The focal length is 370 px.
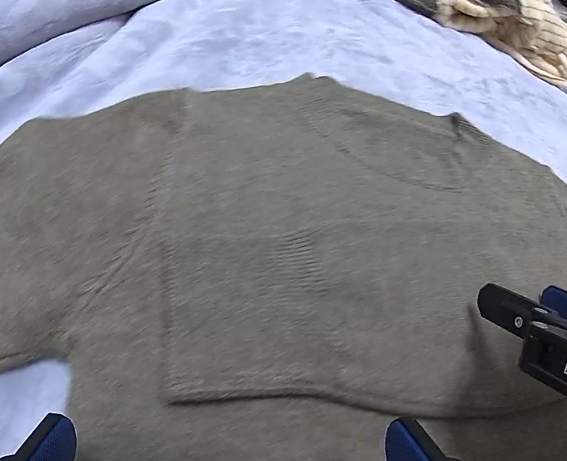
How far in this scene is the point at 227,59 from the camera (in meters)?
0.30

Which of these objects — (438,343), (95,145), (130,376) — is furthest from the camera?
(95,145)

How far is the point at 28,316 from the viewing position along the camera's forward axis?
14.1 cm

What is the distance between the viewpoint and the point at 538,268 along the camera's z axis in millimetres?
232

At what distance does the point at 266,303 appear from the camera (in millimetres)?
176

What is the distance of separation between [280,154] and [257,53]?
0.14 meters

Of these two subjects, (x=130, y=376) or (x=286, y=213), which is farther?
(x=286, y=213)

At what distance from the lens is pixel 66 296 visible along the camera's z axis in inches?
5.94

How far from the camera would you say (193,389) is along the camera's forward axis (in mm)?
145

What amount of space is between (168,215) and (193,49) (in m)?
0.18

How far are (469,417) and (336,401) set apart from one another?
0.259ft

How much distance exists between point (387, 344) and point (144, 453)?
0.416 feet

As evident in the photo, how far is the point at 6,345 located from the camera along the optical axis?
0.432 ft

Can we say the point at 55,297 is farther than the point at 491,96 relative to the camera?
No

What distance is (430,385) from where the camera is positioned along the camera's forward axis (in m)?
0.17

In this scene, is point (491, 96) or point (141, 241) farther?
point (491, 96)

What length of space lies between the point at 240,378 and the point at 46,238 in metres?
0.12

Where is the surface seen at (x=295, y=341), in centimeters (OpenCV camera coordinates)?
(0.6, 5.1, 16.9)

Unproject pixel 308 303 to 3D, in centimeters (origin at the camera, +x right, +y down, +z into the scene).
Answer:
(1.3, 3.6, 18.1)

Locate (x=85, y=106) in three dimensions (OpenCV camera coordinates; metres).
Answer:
(-0.145, -0.103, 0.248)

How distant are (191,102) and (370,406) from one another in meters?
0.21

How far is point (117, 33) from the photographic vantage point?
308 millimetres

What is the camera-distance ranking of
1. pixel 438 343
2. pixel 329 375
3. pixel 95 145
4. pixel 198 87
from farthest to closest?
pixel 198 87, pixel 95 145, pixel 438 343, pixel 329 375
